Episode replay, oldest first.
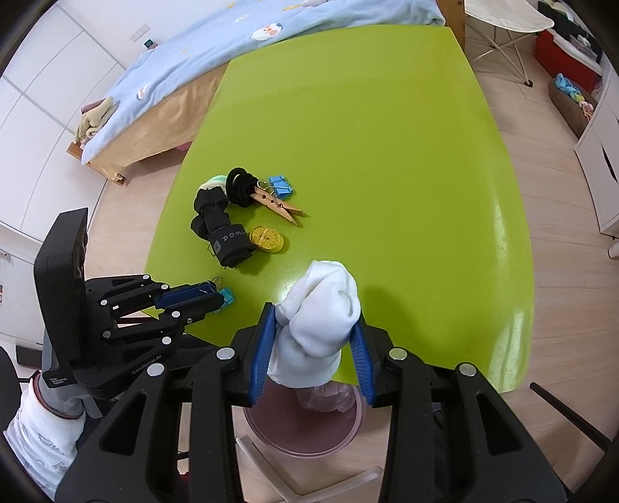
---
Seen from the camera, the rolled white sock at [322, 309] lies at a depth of 4in.
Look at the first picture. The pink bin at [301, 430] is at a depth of 15in.
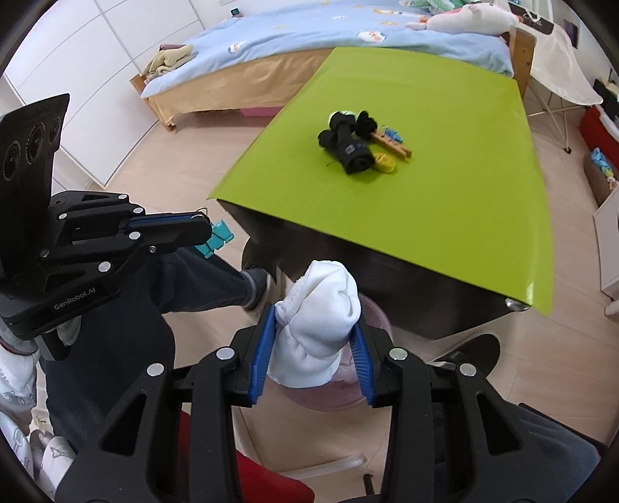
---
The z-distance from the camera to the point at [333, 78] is 16in.
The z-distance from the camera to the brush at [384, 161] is 10in.
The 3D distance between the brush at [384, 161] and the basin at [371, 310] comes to 9in.
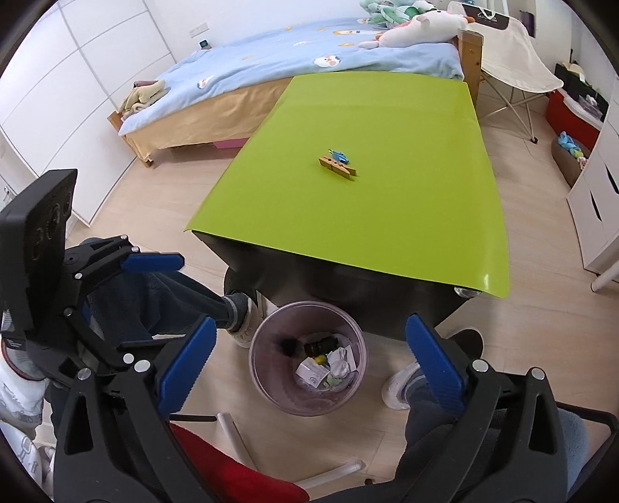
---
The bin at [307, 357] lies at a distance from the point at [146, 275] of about 16in.
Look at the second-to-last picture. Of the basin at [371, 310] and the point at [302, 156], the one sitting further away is the basin at [371, 310].
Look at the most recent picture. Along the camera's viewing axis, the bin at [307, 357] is 21in out.
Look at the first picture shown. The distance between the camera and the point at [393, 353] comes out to 3in.
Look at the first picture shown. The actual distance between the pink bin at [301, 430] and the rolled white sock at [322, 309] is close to 18in.
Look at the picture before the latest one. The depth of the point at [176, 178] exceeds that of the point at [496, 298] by 34in.
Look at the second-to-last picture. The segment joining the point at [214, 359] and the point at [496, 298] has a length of 9in.
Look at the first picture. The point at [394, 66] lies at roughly 10in from the camera.
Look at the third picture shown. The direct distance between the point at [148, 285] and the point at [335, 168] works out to 12in.
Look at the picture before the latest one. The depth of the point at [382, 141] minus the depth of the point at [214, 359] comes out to 8in.
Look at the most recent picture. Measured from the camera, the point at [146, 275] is 11in away.
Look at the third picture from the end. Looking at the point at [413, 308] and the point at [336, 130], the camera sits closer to the point at [413, 308].
